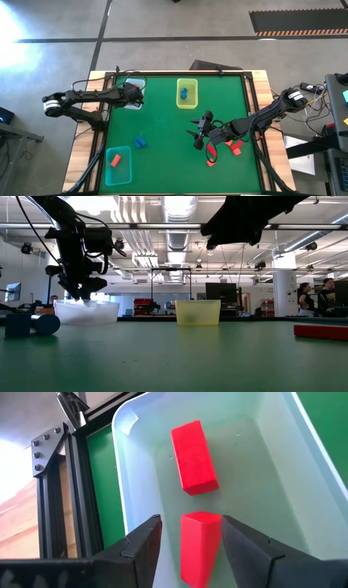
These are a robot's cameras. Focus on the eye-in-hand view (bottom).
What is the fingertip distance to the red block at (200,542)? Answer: 37 millimeters
